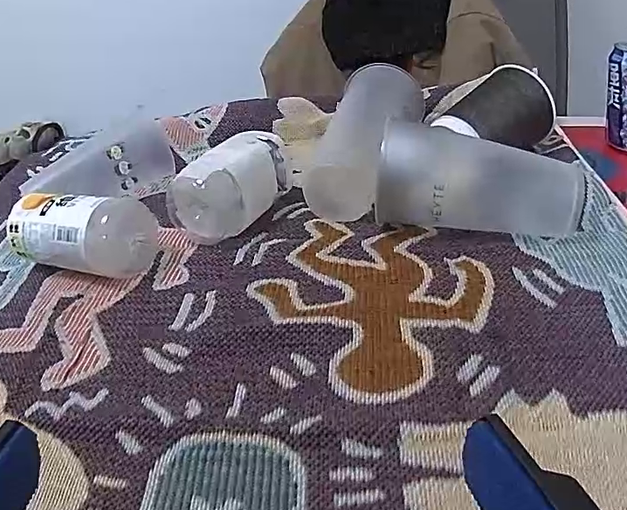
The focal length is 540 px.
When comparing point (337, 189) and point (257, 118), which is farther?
point (257, 118)

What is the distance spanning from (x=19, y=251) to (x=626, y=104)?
23.94 inches

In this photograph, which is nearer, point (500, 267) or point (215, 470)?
point (215, 470)

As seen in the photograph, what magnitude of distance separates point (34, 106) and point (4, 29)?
349 mm

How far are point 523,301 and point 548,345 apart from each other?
0.04 m

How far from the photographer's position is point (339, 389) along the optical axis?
0.28 m

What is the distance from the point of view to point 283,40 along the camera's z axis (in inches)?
44.51

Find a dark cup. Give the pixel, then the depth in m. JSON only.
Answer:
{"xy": [512, 105], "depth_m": 0.469}

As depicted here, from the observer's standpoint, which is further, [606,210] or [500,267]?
[606,210]

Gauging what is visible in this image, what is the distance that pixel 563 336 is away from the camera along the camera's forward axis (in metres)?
0.29

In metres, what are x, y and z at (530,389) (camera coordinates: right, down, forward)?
(0.117, 0.070, 0.264)

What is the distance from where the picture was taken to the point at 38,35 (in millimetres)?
1718

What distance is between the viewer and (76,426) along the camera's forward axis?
275 mm

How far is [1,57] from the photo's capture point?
175.2 centimetres

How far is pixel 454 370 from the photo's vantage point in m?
0.28

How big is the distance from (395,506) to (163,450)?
0.12 meters

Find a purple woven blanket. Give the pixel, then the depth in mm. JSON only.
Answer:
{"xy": [424, 420], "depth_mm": 257}

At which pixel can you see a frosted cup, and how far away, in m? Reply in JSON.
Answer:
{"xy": [481, 192], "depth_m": 0.375}

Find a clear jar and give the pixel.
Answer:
(228,192)

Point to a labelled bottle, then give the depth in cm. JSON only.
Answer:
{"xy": [84, 231], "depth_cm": 37.0}

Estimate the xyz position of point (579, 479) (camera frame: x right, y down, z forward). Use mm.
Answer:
(126, 102, 212)

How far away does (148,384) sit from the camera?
30.2 cm
